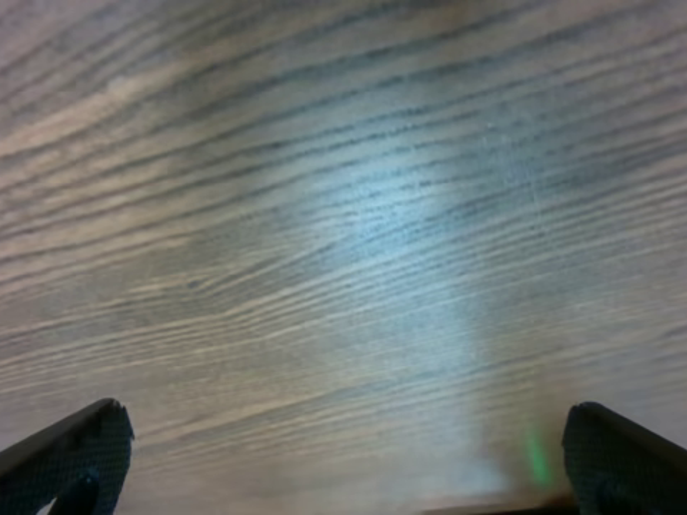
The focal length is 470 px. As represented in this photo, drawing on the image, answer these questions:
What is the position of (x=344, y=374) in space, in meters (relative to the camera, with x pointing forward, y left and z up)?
(0.218, 0.000, -0.055)

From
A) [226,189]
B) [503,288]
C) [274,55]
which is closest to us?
[274,55]

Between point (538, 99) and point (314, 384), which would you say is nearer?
point (538, 99)

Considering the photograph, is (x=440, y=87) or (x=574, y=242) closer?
(x=440, y=87)

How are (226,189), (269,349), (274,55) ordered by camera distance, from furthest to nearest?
(269,349) → (226,189) → (274,55)

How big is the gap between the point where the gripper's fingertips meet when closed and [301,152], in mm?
78

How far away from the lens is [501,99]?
122 millimetres

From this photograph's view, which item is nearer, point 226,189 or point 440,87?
point 440,87

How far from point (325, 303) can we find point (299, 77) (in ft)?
0.297

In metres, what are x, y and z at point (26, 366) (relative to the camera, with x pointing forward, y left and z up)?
(0.224, 0.154, -0.053)

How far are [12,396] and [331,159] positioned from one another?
0.754ft

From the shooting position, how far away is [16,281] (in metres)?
0.180

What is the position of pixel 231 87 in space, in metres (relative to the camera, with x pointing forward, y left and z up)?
(0.123, 0.030, 0.045)

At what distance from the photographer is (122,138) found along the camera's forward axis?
13.4 centimetres

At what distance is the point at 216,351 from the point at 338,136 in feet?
0.399

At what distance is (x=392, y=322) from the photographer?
0.621 ft

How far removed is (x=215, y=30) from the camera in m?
0.113

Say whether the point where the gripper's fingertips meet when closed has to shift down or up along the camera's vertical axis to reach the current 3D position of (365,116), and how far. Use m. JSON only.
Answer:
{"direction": "up", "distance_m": 0.073}

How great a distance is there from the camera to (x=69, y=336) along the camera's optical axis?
20.6cm

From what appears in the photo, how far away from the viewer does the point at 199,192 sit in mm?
147

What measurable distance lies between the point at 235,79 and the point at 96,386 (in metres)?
0.187

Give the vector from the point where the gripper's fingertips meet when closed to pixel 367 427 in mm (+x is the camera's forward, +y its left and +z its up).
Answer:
(160, -13, -59)

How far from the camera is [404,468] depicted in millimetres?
292

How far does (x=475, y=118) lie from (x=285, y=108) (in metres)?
0.052

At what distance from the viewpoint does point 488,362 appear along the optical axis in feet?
0.678

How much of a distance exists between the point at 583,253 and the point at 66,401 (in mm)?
259

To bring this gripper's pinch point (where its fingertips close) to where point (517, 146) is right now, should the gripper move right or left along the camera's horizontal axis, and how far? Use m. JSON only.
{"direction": "right", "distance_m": 0.049}
